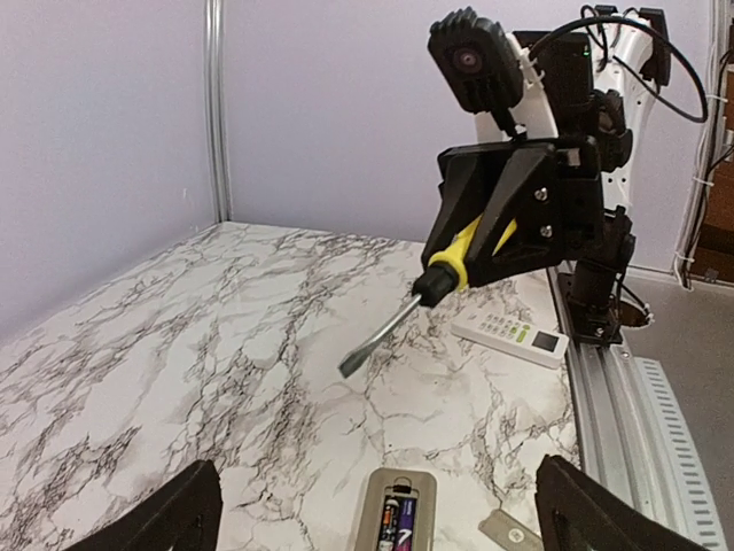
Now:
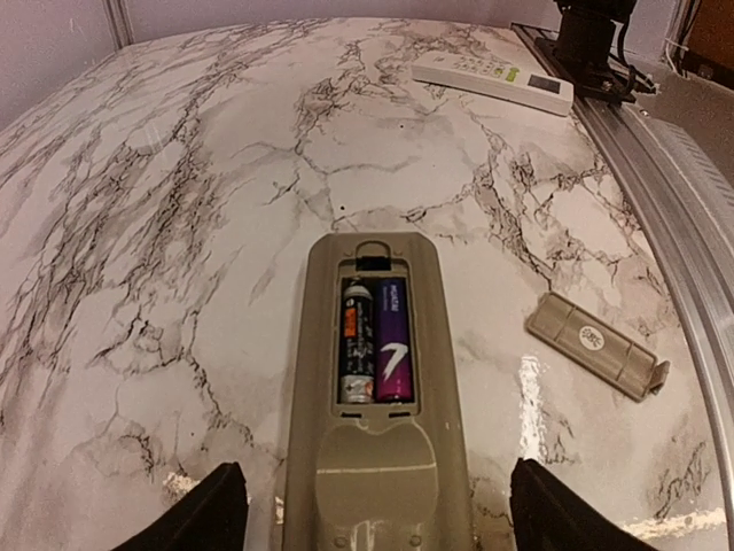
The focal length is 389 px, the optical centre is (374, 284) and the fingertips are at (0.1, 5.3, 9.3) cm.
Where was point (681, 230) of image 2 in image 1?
[615, 462]
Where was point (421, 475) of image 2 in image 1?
out of view
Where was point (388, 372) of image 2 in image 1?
[400, 541]
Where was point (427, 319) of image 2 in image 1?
[423, 519]
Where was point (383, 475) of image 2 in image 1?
out of view
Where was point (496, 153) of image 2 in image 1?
[493, 408]
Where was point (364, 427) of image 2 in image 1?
out of view
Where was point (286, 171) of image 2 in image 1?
[358, 411]
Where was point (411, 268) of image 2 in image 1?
[420, 493]
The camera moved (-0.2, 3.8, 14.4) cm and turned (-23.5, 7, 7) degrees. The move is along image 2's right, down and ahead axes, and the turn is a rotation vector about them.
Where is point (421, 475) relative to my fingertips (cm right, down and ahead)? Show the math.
Match in image 1: out of view, so can't triangulate
Depth by eye ≈ 8.2 cm
Right of the camera ≈ 1.1 cm
Down from the camera ≈ 4.4 cm
Offset = (right, down, depth) − fingertips = (1.1, 4.4, 8.2) − (0.1, 5.3, 9.3) = (1.0, -0.9, -1.1) cm
If I closed now, would that point be between the fingertips? maybe
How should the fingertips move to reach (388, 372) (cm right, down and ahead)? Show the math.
Match in image 1: (400, 541)
Lens distortion: too large to triangulate
Depth by eye ≈ 10.7 cm
Right of the camera = (x − centre x) × depth ÷ focal length = (388 − 374) × 10.7 ÷ 389 = 0.4 cm
Down from the camera = (y − centre y) × depth ÷ focal length = (372 − 284) × 10.7 ÷ 389 = 2.4 cm
Offset = (right, down, depth) − fingertips = (0.4, 2.4, 10.7) − (0.1, 5.3, 9.3) = (0.3, -2.9, 1.4) cm
If I closed now, would that point be between the fingertips? no
